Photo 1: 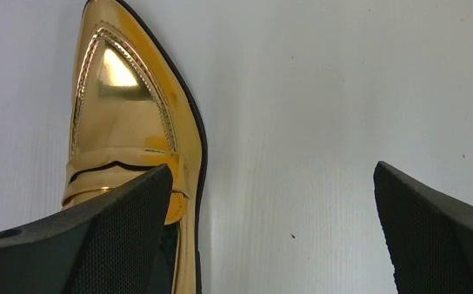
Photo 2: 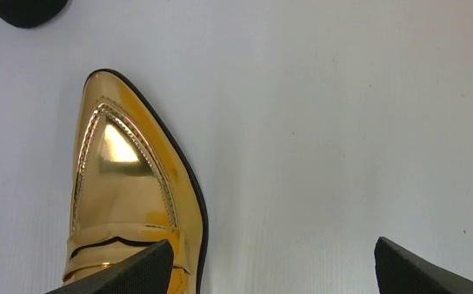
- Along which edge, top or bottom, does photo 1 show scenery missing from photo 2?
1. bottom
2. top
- 1
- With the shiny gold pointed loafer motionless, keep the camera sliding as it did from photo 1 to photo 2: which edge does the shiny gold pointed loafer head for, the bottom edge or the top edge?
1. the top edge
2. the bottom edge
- 2
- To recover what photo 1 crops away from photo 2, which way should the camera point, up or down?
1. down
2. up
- 2
